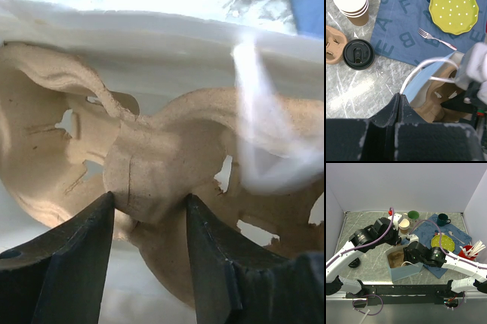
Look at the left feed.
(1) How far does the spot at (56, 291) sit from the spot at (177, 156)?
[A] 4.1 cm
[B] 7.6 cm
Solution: B
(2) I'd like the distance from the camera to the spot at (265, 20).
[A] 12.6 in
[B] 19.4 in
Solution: A
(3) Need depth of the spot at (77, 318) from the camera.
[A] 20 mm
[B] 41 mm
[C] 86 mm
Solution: C
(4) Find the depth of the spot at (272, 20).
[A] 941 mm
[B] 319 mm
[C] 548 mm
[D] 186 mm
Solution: B
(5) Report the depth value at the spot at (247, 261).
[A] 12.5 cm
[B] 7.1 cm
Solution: B
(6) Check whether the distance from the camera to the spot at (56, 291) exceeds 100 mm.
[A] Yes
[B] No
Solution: B
